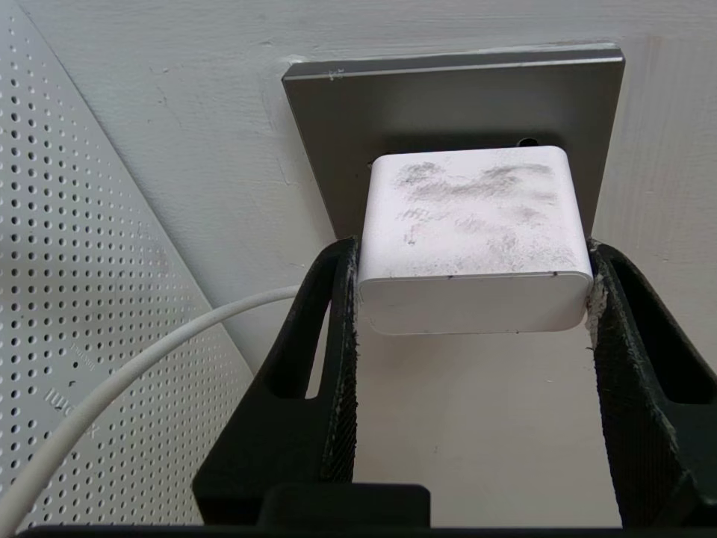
how wide would u say the small white cube adapter is
(in centimetres)
=> 5.5 centimeters
Find the distance between the dark grey wall socket and the small white cube adapter. (in centimetres)
=> 3.9 centimeters
If I'm looking through this camera, how far away is the small white cube adapter in centimetres?
=> 12.0 centimeters
